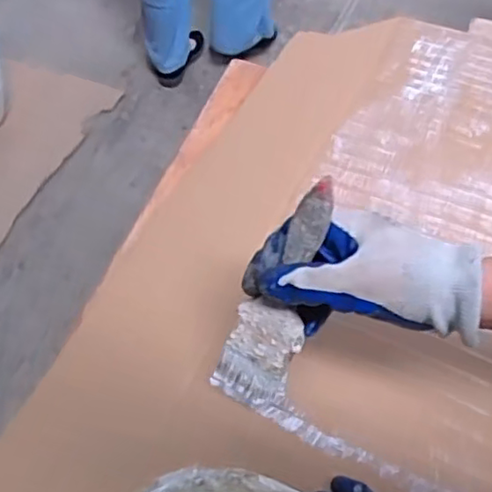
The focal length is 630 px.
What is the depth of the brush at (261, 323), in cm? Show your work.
Edges: (321, 179), (247, 406)
True size across the line of sight ≈ 16.1 cm
Apparent size = √((321 - 247)² + (406 - 179)²) = 239 px
Distance = focal length · true size / apparent size = 630 · 16.1 / 239 = 42.4 cm
